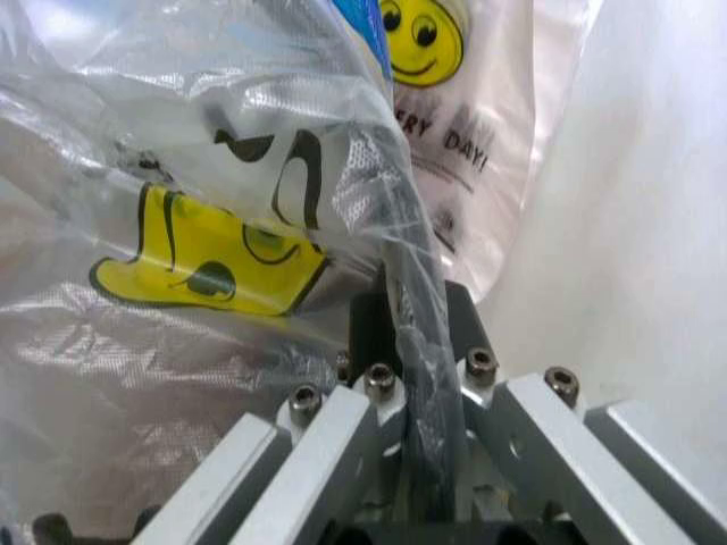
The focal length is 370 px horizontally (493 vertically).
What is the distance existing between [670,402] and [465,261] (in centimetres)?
27.0

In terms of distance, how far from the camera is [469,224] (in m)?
0.365

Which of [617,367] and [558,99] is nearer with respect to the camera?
[558,99]

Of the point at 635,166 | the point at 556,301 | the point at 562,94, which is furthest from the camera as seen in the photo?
the point at 556,301

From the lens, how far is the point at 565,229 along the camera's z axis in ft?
1.265

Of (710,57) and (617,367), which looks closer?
(710,57)

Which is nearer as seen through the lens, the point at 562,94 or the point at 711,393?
the point at 562,94

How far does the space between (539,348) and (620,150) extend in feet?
0.622

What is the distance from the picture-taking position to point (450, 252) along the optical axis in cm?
38.5

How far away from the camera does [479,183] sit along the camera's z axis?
34.8cm

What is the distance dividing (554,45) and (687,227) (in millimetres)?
206

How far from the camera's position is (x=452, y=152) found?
0.367 metres

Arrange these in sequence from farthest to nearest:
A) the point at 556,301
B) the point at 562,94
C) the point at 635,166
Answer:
the point at 556,301, the point at 635,166, the point at 562,94

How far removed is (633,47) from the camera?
310 millimetres

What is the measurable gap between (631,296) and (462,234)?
18.7 centimetres

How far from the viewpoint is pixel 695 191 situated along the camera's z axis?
328 millimetres

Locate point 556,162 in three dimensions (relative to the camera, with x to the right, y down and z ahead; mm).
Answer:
(196, -84, 365)

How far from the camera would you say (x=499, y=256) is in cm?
34.2

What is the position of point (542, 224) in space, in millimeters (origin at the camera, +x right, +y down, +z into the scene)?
(196, -40, 392)

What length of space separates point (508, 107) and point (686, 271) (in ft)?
0.727

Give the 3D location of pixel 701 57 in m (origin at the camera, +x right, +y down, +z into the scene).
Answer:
(0.277, -0.132, 0.295)

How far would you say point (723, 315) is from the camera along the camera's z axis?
354mm

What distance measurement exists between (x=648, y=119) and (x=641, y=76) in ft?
0.097
